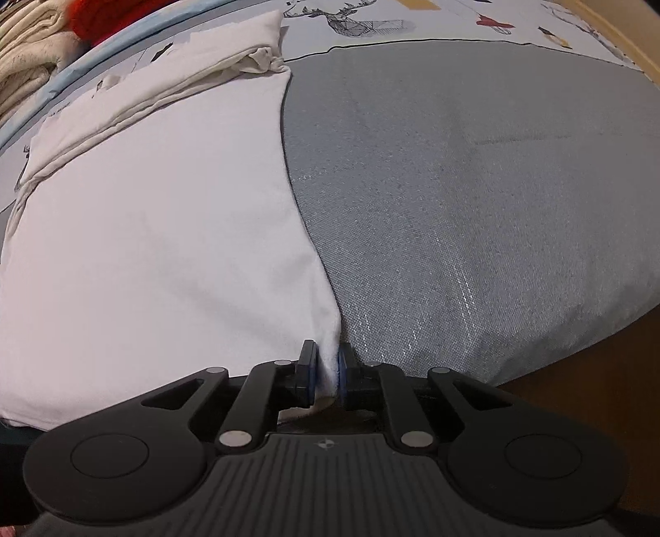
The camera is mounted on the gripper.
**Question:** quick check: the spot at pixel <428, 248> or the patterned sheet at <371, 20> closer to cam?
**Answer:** The spot at pixel <428, 248>, I think.

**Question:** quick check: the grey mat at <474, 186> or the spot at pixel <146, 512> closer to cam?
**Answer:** The spot at pixel <146, 512>, I think.

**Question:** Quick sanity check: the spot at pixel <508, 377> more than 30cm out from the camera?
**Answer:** No.

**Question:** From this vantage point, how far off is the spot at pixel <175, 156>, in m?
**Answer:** Estimated at 0.251m.

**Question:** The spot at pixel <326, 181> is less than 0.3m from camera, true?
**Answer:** Yes.

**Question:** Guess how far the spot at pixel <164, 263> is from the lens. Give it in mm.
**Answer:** Approximately 208mm.

